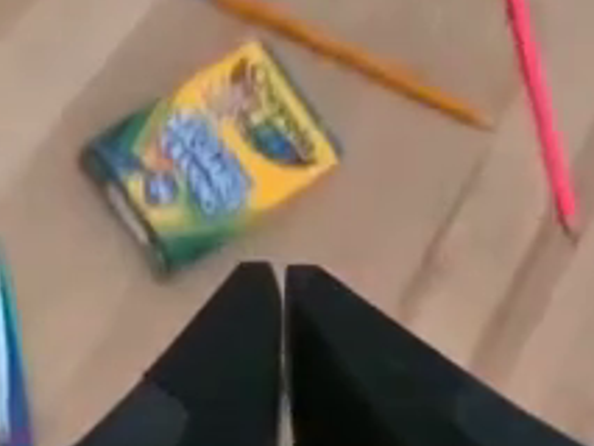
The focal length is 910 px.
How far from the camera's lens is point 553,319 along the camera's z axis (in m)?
0.496

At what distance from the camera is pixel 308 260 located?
1.471 feet

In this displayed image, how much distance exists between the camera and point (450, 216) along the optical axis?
484 mm

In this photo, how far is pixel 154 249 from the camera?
0.399 meters

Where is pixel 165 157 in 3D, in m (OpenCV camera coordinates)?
(-0.059, -0.029, 0.399)

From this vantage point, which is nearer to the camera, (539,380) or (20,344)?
(20,344)

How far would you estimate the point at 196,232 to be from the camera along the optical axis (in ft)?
1.306

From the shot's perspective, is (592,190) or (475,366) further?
(592,190)

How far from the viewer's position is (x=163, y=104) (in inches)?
15.99

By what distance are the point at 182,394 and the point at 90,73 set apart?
14.59 inches

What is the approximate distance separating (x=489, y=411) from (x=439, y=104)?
432 millimetres

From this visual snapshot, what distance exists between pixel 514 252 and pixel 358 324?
1.374 feet

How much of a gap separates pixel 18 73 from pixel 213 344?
35.7cm

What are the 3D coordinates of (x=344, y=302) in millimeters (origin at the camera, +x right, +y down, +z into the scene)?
(5, 8, 96)

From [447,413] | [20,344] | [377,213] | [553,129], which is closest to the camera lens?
[447,413]

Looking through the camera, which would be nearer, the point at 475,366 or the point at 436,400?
the point at 436,400

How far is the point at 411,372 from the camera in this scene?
0.079 metres

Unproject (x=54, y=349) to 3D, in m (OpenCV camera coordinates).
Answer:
(-0.107, 0.056, 0.394)

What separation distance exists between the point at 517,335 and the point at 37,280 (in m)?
0.247

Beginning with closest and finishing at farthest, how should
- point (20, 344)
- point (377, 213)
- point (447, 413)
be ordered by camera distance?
point (447, 413) → point (20, 344) → point (377, 213)

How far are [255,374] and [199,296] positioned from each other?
0.351 metres

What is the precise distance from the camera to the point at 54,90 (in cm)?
41.4

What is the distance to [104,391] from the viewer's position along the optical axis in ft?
1.309
